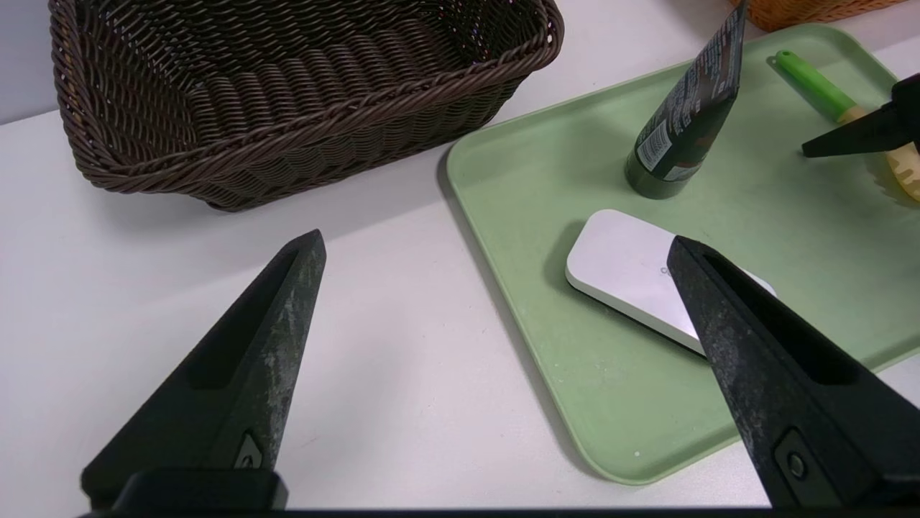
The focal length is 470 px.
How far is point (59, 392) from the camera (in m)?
0.296
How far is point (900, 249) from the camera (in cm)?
32.8
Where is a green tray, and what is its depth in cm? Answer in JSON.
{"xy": [800, 216], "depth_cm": 34.0}
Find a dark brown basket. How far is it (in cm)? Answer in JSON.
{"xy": [238, 99], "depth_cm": 37.6}
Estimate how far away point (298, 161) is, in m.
0.302
